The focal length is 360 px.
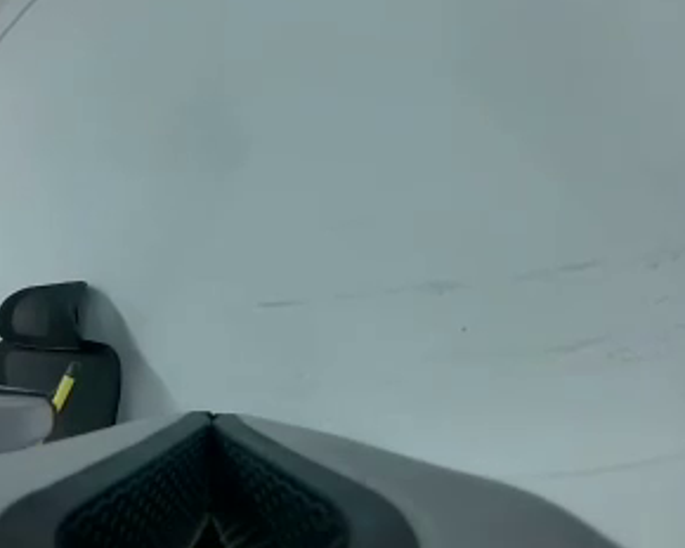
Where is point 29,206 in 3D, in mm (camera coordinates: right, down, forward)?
(-894, -189, 761)

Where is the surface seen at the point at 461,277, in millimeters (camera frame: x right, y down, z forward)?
(174, 6, 543)

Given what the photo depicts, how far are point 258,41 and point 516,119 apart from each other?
1.441ft

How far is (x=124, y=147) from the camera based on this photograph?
0.652 metres

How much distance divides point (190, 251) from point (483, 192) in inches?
20.15

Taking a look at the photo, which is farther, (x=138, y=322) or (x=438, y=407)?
(x=138, y=322)

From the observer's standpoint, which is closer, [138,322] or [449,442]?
[449,442]

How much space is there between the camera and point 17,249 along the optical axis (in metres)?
0.801

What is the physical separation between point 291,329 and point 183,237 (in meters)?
0.278

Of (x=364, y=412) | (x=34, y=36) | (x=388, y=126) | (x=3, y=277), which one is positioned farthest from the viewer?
(x=3, y=277)

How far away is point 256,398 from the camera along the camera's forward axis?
645 mm

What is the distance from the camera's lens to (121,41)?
0.616 metres

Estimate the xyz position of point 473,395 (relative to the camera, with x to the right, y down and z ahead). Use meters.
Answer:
(0.204, 0.182, 0.558)

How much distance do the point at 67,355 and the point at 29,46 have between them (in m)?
0.994

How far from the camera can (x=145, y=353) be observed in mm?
702

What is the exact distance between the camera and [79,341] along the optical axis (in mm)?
635

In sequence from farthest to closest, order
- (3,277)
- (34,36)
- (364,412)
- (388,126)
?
(3,277), (34,36), (364,412), (388,126)

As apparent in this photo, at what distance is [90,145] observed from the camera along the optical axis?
26.51 inches

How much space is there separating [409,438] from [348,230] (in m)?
0.349

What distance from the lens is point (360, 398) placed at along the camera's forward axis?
0.600 m

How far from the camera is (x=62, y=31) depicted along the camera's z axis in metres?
0.655

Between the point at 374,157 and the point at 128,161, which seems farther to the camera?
the point at 128,161

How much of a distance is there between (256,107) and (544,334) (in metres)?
0.576
